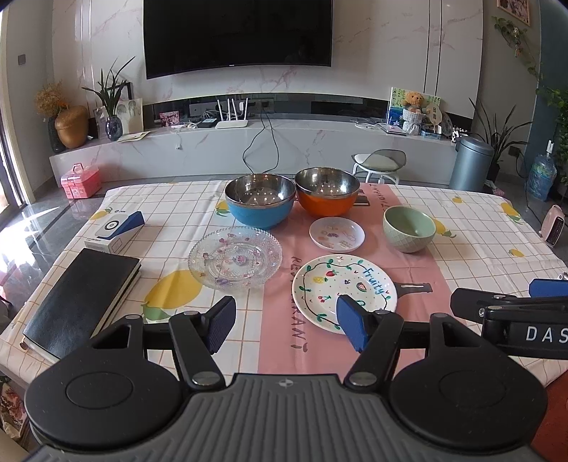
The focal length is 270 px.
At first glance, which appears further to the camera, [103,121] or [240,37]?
[103,121]

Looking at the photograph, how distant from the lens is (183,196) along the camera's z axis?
58.7 centimetres

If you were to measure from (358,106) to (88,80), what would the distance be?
6.749ft

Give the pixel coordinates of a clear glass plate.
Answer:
[235, 258]

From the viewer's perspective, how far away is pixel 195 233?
47.3 centimetres

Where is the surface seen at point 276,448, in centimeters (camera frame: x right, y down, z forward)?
(-0.1, 4.0, 3.7)

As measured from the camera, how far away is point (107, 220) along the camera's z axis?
1.495 feet

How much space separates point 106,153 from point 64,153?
18.49 inches

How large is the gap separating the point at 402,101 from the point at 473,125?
0.67 meters

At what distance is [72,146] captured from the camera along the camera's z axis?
1.53 meters

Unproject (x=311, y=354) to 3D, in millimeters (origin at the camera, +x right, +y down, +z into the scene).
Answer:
(32, 141, 283)

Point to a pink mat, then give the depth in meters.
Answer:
(284, 338), 0.302 meters

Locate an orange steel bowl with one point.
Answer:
(327, 197)

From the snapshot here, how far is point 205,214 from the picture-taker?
0.53 m

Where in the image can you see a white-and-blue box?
(114,231)

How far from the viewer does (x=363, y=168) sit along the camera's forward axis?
4.454ft

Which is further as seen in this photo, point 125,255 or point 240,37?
point 240,37

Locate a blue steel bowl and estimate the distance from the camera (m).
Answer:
(261, 206), 0.420 m

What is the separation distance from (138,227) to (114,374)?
0.49m

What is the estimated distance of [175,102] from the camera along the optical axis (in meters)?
1.61

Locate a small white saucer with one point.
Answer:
(337, 233)

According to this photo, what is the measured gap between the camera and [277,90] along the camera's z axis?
5.138 ft

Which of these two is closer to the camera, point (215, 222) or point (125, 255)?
point (125, 255)
